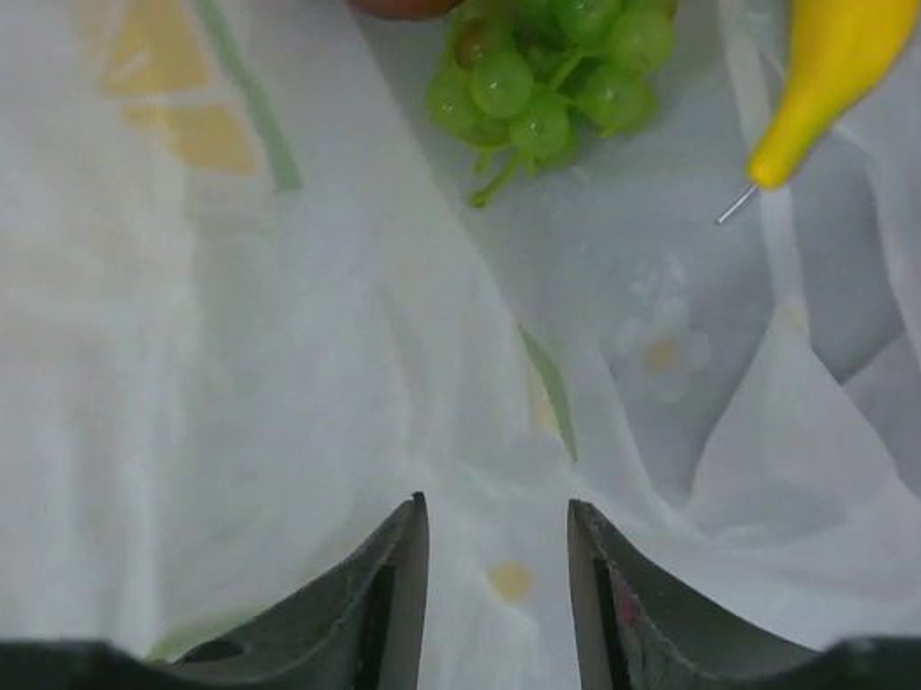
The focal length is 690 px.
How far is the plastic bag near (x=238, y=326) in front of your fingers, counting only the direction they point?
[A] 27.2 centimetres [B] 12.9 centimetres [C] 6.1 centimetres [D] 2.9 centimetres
B
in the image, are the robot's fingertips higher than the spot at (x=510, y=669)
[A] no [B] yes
B
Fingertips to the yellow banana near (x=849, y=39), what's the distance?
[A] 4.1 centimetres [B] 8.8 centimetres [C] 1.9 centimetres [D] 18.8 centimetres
D
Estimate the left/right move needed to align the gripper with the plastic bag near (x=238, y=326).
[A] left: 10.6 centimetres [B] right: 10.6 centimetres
A
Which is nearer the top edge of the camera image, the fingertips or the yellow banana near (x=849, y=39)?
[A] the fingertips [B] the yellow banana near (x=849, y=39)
B
